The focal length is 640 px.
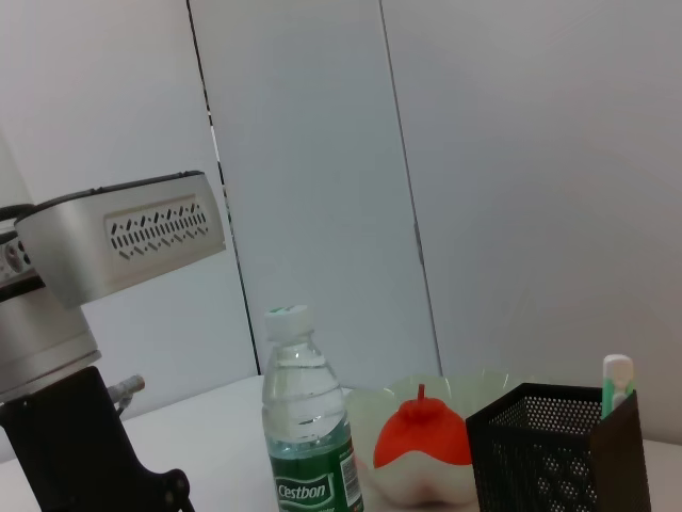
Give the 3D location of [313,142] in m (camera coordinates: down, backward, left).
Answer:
(-0.147, -0.820, 0.043)

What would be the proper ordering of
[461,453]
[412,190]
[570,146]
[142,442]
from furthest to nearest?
1. [142,442]
2. [412,190]
3. [570,146]
4. [461,453]

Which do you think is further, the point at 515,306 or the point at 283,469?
the point at 515,306

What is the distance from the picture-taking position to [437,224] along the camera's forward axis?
685mm

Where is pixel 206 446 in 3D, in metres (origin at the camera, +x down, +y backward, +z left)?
(0.215, -0.739, 0.161)

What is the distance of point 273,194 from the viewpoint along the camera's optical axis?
2.992ft

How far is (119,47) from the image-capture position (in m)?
0.92

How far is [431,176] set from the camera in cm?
67.8

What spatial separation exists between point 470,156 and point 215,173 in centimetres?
49.4

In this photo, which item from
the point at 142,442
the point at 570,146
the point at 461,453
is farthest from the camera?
the point at 142,442

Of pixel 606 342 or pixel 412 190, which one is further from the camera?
pixel 412 190

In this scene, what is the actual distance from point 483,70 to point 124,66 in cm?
55.6

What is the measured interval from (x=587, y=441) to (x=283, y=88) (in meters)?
0.64

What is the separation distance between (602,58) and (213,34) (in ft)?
2.01

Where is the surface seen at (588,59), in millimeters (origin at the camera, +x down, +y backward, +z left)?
(-160, -525, -194)

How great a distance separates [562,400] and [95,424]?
27.4cm

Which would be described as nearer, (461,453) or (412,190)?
(461,453)

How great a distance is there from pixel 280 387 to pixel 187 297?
1.853 feet

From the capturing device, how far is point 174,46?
972 mm

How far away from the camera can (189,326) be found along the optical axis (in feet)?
3.19

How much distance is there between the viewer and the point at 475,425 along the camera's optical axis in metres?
0.36

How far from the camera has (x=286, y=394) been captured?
441mm

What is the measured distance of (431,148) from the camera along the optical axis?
0.67 m
